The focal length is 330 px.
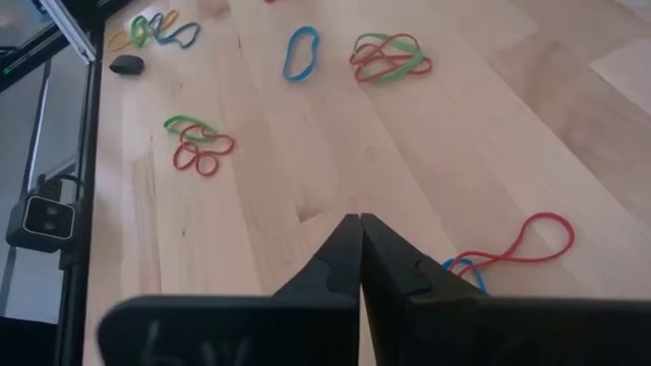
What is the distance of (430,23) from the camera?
30.0 centimetres

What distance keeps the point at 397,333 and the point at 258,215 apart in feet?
0.73

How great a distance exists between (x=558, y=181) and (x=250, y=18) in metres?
0.38

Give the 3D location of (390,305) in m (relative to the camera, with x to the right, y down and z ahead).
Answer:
(0.015, 0.027, 0.071)

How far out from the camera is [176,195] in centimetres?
32.9

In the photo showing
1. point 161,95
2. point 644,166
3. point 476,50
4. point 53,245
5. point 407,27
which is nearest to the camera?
point 644,166

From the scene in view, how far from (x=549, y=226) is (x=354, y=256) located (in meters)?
0.18

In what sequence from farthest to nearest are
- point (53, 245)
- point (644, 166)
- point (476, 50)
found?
point (53, 245), point (476, 50), point (644, 166)

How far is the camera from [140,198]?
0.35 m

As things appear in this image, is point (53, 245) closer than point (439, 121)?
No

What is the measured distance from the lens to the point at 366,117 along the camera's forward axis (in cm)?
28.2

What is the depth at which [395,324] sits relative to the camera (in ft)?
0.23

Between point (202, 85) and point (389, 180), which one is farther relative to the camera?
point (202, 85)

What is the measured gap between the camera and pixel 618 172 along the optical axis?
19.5 cm

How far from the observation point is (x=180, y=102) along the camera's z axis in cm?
39.5

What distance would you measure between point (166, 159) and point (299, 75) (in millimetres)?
170

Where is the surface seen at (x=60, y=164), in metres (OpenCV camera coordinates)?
(-0.343, -0.023, 0.429)

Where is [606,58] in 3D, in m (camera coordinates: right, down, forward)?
(0.196, -0.085, 0.227)

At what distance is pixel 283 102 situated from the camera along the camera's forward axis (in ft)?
1.07

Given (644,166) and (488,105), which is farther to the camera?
(488,105)

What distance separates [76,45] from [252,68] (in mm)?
368

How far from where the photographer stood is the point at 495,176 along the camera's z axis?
221mm

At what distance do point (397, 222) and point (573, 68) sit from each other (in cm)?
16.6
